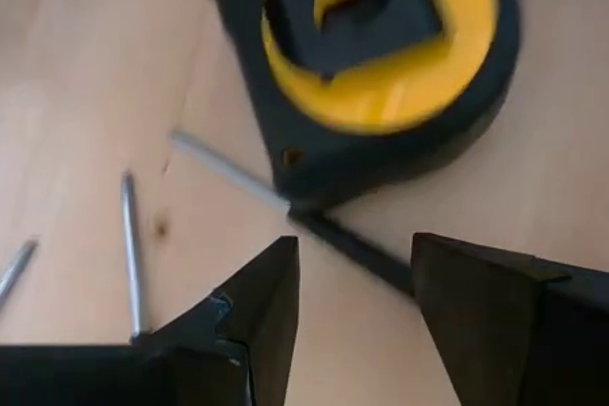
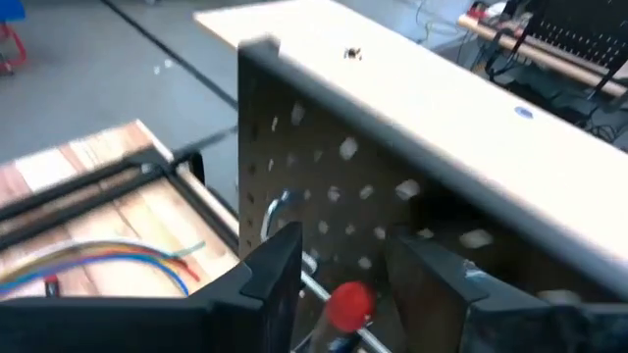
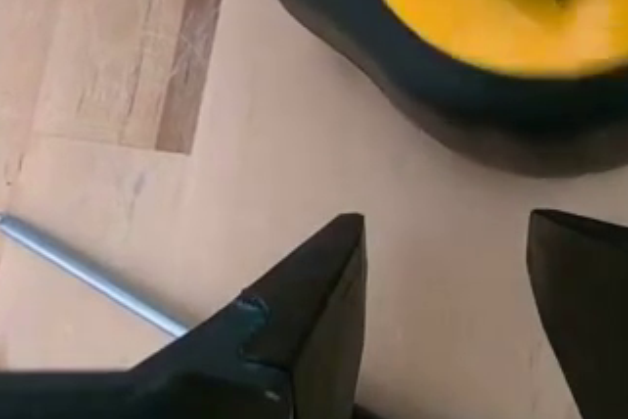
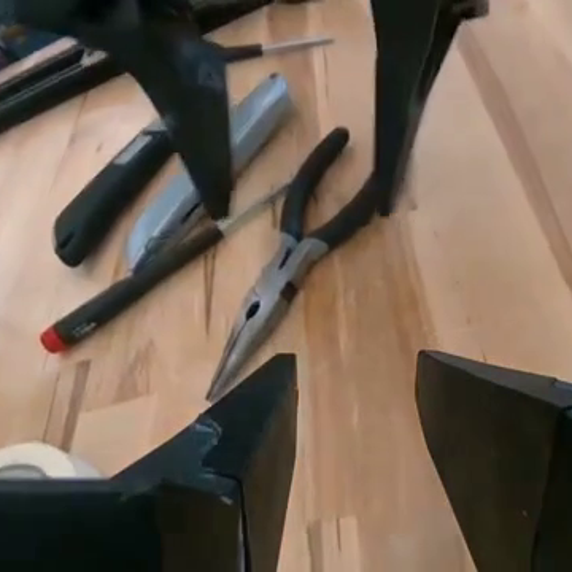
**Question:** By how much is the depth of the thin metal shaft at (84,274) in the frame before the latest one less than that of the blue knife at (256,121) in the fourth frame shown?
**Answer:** 6.2 inches

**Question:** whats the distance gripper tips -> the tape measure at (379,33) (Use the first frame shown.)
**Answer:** 2.2 inches

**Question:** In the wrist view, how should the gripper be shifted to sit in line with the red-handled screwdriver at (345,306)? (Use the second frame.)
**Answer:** left 0.0 inches; down 0.8 inches

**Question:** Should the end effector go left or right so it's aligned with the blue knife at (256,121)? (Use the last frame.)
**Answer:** left

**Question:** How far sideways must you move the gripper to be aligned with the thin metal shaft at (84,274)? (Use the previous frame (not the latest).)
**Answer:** left 3.2 inches

